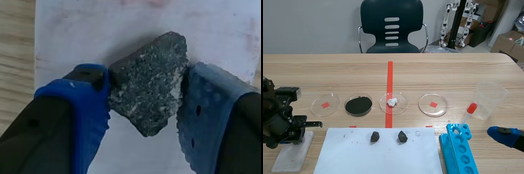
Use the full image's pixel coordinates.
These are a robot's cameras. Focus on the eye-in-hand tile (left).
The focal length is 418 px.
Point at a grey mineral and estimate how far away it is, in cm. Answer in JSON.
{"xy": [149, 77], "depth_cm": 12.9}
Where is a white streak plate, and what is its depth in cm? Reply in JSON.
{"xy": [153, 4], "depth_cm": 11.3}
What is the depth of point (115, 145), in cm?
13.7
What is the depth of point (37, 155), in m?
0.09
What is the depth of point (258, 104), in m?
0.10
